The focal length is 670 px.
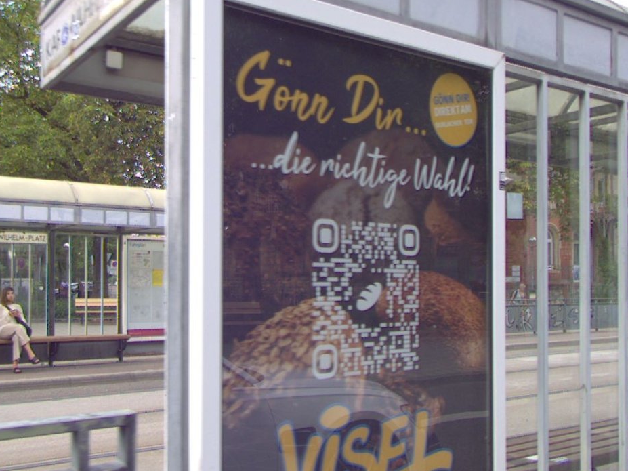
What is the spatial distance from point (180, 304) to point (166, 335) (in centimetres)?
1107

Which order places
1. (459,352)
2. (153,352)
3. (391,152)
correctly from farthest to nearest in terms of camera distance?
(153,352), (459,352), (391,152)

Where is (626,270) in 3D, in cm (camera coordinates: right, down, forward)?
(141, 16, 329)

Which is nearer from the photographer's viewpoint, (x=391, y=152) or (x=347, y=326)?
(x=347, y=326)

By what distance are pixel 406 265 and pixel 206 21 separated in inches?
41.9

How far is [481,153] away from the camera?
252cm

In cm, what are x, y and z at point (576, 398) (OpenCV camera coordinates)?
(310, 189, 849)

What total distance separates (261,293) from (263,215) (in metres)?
0.22

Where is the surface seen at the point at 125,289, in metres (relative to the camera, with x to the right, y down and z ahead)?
(-3.43, 0.94, 11.75)

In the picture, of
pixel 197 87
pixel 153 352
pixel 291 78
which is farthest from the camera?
pixel 153 352

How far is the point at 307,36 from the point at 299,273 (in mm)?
691

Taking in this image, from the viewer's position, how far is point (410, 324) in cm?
239

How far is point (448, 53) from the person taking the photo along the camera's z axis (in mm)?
2490

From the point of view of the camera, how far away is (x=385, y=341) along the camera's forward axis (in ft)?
7.47

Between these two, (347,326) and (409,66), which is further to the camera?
(409,66)

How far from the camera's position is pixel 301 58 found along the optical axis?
6.72ft

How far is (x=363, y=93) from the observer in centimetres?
219

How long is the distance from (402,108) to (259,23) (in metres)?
0.64

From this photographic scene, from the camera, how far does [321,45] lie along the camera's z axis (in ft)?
7.07

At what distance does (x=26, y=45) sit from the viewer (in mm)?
2763

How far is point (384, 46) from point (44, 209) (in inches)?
335

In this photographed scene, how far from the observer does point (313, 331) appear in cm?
210

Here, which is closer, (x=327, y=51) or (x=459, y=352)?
(x=327, y=51)
